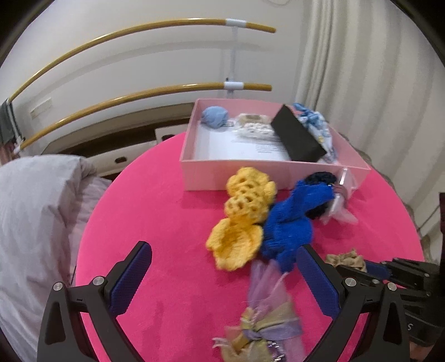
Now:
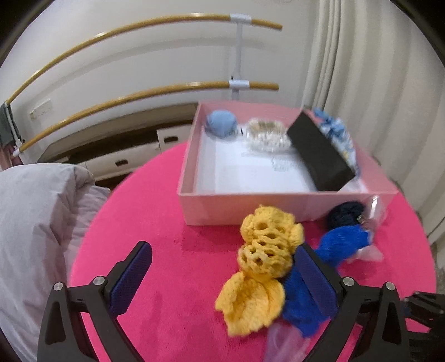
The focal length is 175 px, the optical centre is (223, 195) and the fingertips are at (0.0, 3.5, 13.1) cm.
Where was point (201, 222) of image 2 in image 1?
[197, 186]
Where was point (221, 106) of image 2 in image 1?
[215, 103]
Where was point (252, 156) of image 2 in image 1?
[240, 142]
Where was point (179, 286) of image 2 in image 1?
[178, 233]
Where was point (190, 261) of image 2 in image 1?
[188, 215]
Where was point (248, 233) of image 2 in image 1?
[232, 187]
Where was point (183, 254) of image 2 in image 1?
[182, 211]
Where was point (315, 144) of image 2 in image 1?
[293, 130]
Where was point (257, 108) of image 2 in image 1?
[246, 103]
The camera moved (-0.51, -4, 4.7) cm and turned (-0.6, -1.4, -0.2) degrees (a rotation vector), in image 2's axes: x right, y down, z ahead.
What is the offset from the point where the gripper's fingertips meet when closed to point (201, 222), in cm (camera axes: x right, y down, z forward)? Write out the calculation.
In image 1: (197, 186)
Lens distortion: small
Without the rotation = (197, 186) rotated by (0.6, 1.4, 0.2) degrees = (201, 184)
Disparity in y = 184 − 222 = -38 px
Pixels from centre = 184 − 195 = -11 px
Depth = (focal length × move down − pixels from centre × move ahead) ÷ disparity = (175 × (-4) − (-11) × 4.7) ÷ (-38) = (-700 − (-51.7)) ÷ (-38) = -648.3 ÷ (-38) = 17.1 cm
Right of the camera = (x − centre x) × depth ÷ focal length = (201 − 223) × 17.1 ÷ 175 = -2.1 cm
Down from the camera = (y − centre y) × depth ÷ focal length = (222 − 195) × 17.1 ÷ 175 = 2.6 cm
Offset = (right, down, depth) − fingertips = (-2.1, 2.6, 17.1) − (0.0, 3.5, 13.1) = (-2.1, -0.9, 4.0) cm
Would the fingertips close on that exact spot? no
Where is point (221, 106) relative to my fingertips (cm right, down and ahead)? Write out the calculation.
In image 1: (215, 103)
Lens distortion: too large to triangulate
Depth by eye ≈ 27.5 cm
Right of the camera ≈ -0.3 cm
Down from the camera ≈ -15.4 cm
Offset = (right, down, depth) − fingertips = (-0.3, -15.4, 27.5) − (0.0, 3.5, 13.1) = (-0.3, -18.9, 14.4) cm
Would the fingertips close on that exact spot? no
